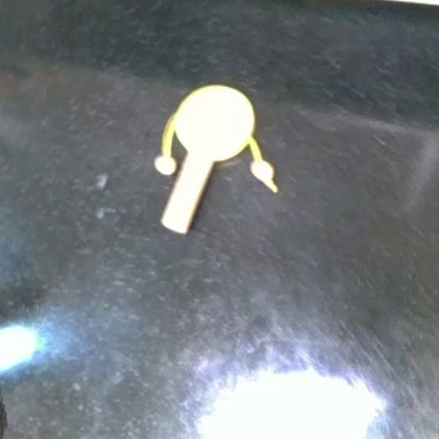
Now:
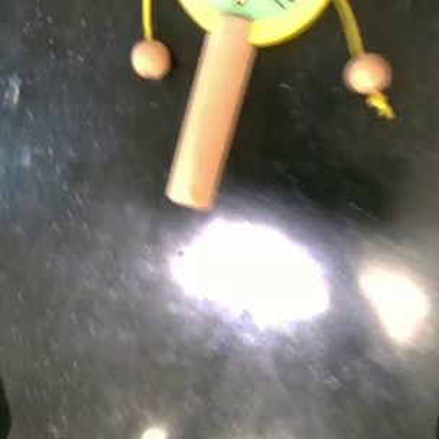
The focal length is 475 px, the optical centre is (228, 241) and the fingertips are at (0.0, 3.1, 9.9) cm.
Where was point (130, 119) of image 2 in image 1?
[154, 194]
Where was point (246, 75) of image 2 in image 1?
[208, 173]
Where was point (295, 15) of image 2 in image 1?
[230, 145]
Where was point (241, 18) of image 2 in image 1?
[205, 147]
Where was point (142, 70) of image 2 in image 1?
[161, 170]
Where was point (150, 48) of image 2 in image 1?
[166, 161]
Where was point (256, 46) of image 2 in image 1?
[215, 161]
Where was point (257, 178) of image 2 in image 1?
[213, 222]
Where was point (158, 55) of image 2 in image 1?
[170, 164]
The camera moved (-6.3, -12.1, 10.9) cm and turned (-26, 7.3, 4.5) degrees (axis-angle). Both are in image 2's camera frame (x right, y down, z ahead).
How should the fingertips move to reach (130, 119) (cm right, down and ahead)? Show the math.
Match in image 1: (154, 194)
Lens distortion: small
Corrected for the turn = (154, 194) rotated by (26, -7.3, -4.5) degrees = (57, -47)
Parallax in y = -47 − 119 = -166 px
Pixels from centre = -47 − 241 = -288 px
Depth = (focal length × move down − pixels from centre × move ahead) ÷ parallax = (475 × (-12.1) − (-288) × 10.9) ÷ (-166) = (-5747.5 − (-3139.2)) ÷ (-166) = -2608.3 ÷ (-166) = 15.7 cm
Right of the camera = (x − centre x) × depth ÷ focal length = (130 − 228) × 15.7 ÷ 475 = -3.2 cm
Down from the camera = (y − centre y) × depth ÷ focal length = (119 − 241) × 15.7 ÷ 475 = -4.0 cm
From the fingertips = (right, down, depth) − fingertips = (-3.2, -4.0, 15.7) − (0.0, 3.1, 9.9) = (-3.2, -7.1, 5.8) cm
Between the fingers? no
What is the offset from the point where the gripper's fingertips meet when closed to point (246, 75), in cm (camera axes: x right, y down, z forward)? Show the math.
Match in image 1: (208, 173)
Lens distortion: small
Corrected for the turn = (208, 173) rotated by (26, -7.3, -4.5) degrees = (119, -80)
Parallax in y = -80 − 75 = -155 px
Pixels from centre = -80 − 241 = -321 px
Depth = (focal length × move down − pixels from centre × move ahead) ÷ parallax = (475 × (-12.1) − (-321) × 10.9) ÷ (-155) = (-5747.5 − (-3498.9)) ÷ (-155) = -2248.6 ÷ (-155) = 14.5 cm
Right of the camera = (x − centre x) × depth ÷ focal length = (246 − 228) × 14.5 ÷ 475 = 0.5 cm
Down from the camera = (y − centre y) × depth ÷ focal length = (75 − 241) × 14.5 ÷ 475 = -5.1 cm
From the fingertips = (right, down, depth) − fingertips = (0.5, -5.1, 14.5) − (0.0, 3.1, 9.9) = (0.5, -8.2, 4.6) cm
Between the fingers? no
